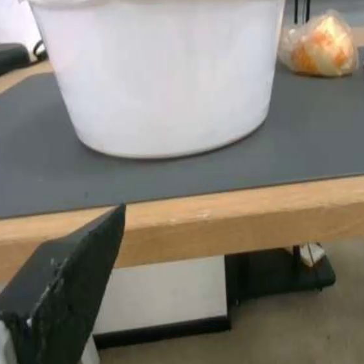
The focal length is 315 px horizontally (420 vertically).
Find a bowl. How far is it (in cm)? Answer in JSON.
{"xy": [164, 72], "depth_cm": 22.0}
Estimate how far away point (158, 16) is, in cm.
20.1
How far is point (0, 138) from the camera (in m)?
0.320
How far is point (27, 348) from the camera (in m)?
0.070
